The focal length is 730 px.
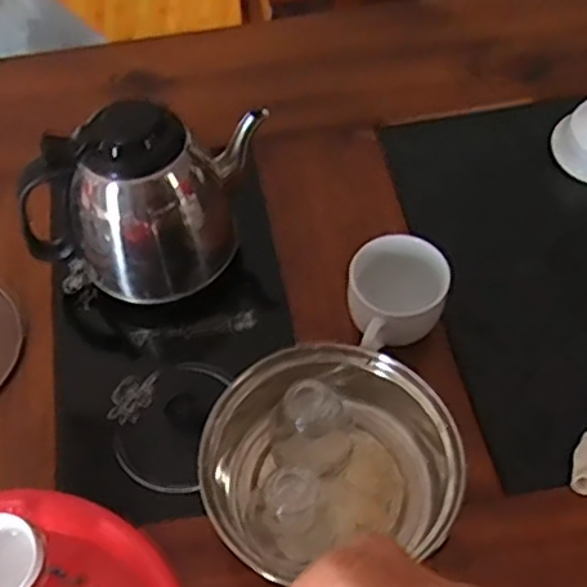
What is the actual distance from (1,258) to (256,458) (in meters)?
0.311

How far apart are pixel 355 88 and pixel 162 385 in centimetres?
42.2

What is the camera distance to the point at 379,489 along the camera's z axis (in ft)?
1.636

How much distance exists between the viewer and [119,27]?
5.754 ft

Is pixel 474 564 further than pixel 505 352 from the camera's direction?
No

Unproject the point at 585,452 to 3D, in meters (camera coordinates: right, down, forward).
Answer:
(0.211, 0.115, 0.526)

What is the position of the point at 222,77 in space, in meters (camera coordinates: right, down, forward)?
(-0.079, -0.237, 0.826)

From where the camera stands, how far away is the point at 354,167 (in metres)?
0.707

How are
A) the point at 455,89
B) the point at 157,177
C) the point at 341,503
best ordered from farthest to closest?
1. the point at 455,89
2. the point at 157,177
3. the point at 341,503

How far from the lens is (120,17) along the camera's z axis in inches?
68.34

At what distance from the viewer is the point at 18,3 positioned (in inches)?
68.28

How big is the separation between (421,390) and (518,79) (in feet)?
1.411

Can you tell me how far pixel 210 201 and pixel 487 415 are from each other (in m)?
0.279

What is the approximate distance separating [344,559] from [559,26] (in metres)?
0.705

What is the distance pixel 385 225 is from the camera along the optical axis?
661 millimetres

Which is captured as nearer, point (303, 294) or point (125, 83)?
point (303, 294)

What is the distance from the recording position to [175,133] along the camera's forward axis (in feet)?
1.796

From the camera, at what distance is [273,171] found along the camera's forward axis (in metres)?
0.695

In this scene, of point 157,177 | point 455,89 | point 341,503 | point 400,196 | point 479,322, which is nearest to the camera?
point 341,503

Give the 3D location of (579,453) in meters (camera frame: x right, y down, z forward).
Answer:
(0.209, 0.117, 0.530)

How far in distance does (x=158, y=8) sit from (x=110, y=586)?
1529 mm

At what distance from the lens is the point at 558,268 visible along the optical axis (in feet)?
2.083

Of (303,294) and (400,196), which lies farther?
(400,196)
